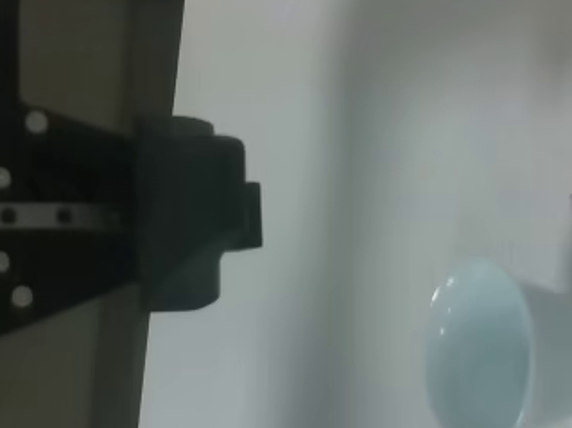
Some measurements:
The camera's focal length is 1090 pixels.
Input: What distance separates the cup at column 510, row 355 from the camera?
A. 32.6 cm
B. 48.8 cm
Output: A.
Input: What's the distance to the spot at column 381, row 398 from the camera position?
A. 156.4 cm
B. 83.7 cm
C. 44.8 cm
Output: C.
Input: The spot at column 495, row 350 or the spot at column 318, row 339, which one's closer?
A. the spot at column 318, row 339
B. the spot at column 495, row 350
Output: B.
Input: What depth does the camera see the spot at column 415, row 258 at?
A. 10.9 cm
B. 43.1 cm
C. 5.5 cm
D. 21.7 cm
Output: B.
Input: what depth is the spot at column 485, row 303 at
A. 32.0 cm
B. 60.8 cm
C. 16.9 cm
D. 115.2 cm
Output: A.
